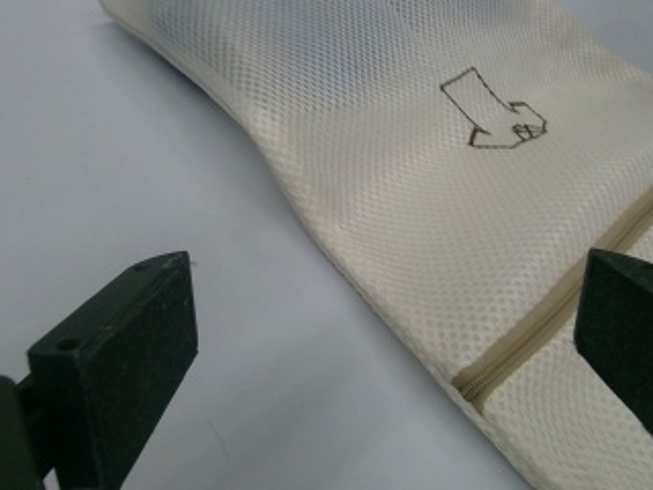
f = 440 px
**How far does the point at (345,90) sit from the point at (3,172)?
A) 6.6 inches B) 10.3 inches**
A

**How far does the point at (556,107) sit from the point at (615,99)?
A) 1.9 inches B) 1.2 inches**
A

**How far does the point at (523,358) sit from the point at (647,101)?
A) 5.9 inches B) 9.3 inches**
B

